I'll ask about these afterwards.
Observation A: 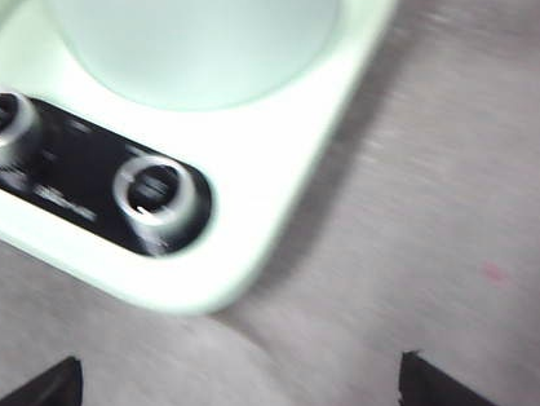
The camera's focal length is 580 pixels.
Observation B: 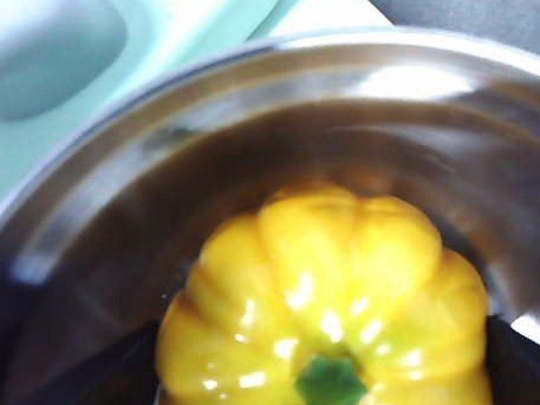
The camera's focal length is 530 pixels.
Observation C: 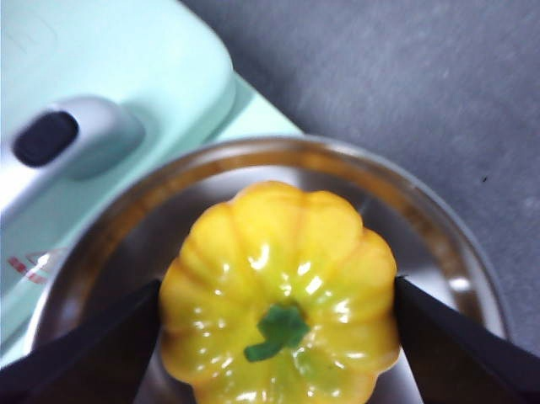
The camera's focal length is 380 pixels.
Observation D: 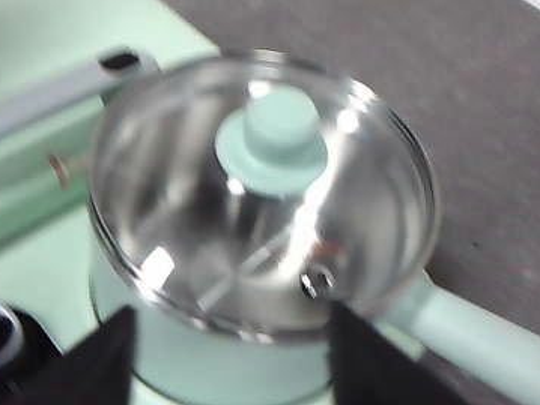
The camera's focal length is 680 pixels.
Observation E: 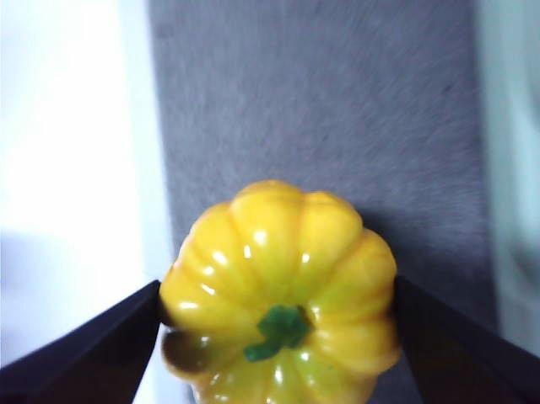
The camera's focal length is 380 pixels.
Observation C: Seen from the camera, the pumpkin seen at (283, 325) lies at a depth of 107mm.
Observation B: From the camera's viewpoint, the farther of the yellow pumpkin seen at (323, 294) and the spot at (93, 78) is the spot at (93, 78).
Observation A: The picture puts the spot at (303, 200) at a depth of 332mm.
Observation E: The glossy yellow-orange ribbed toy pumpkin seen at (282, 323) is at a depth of 106mm.
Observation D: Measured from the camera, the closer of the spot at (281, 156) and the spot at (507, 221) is the spot at (281, 156).
